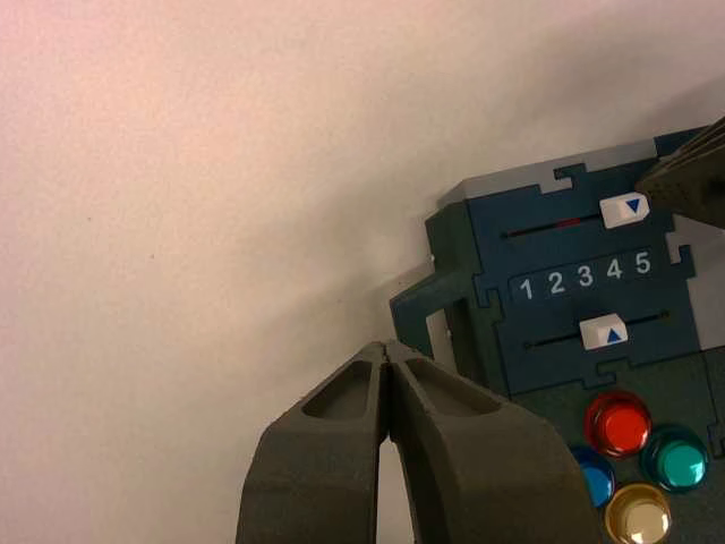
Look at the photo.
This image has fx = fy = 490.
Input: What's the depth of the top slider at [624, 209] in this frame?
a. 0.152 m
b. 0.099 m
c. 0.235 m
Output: c. 0.235 m
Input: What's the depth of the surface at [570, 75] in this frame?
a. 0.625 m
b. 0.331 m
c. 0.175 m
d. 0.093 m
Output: b. 0.331 m
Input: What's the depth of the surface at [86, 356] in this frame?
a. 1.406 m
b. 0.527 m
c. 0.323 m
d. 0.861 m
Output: c. 0.323 m
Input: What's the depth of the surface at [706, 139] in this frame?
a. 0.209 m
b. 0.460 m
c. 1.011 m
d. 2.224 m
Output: a. 0.209 m
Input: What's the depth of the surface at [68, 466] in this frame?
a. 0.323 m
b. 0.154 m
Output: a. 0.323 m
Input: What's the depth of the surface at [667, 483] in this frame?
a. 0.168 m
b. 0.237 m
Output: b. 0.237 m
